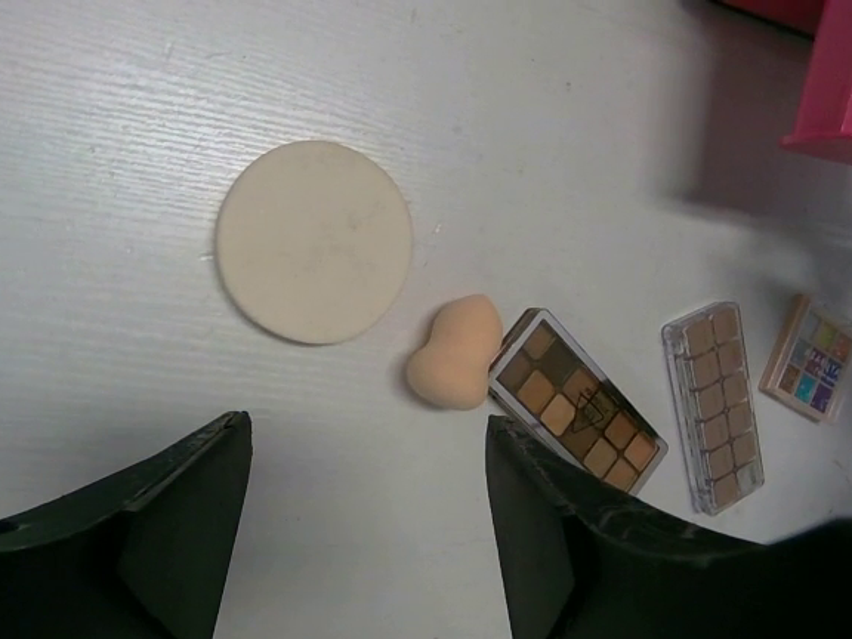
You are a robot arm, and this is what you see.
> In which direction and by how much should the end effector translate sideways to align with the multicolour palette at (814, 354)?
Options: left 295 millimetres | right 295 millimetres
right 295 millimetres
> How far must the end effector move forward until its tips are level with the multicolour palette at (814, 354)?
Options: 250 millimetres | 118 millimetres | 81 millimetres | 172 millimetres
172 millimetres
